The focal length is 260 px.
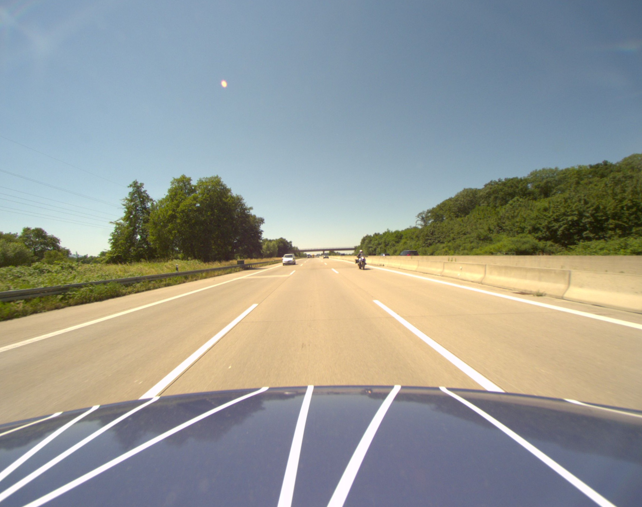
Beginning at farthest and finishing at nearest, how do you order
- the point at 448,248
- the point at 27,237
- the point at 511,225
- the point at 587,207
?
the point at 27,237
the point at 448,248
the point at 511,225
the point at 587,207

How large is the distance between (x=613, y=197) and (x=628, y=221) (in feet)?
14.2

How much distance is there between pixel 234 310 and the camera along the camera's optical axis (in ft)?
25.5

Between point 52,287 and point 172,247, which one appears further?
point 172,247

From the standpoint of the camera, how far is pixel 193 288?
14.4 meters

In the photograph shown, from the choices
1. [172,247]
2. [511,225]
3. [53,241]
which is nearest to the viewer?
[172,247]

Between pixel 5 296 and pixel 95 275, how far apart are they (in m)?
5.96

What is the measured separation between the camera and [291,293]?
11.0 metres

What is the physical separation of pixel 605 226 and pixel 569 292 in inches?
1844

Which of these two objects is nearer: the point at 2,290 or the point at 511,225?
the point at 2,290

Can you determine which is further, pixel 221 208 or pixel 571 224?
pixel 571 224

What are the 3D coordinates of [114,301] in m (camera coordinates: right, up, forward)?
(-8.76, -2.05, 10.48)

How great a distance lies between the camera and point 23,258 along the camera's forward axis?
5055cm

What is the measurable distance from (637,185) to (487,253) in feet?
77.5

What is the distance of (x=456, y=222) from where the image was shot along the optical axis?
241ft

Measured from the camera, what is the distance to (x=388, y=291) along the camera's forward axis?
10.6m

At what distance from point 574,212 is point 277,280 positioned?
48.6 metres

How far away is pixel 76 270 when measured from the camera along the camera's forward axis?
42.8ft

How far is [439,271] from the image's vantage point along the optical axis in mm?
15005

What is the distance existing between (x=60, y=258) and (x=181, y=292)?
84224mm

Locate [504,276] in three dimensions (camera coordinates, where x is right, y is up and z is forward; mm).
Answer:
(6885, -890, 9955)

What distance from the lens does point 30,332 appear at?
602cm

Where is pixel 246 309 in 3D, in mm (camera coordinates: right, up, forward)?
(-2412, -1774, 8085)
